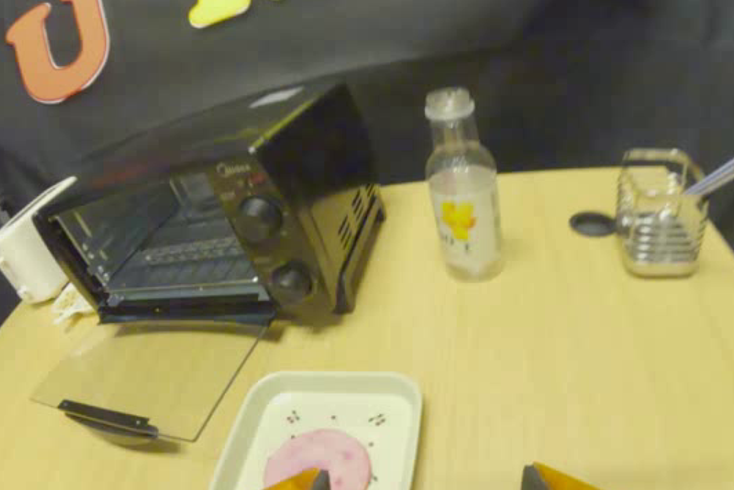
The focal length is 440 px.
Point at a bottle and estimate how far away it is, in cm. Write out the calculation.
Location: (458, 167)
Endpoints: (427, 186), (496, 181)
Span in the image = sqrt((496 - 427)^2 + (186 - 181)^2) = 69 px
Physical span ≈ 5.9 cm
Distance from the camera = focal length * physical span / span in the image = 440 * 5.9 / 69 = 37.6 cm
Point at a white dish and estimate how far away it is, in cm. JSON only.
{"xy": [298, 402], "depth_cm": 34.4}
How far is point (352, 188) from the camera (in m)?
0.437
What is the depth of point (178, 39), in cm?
53.6
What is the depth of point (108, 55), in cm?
53.7
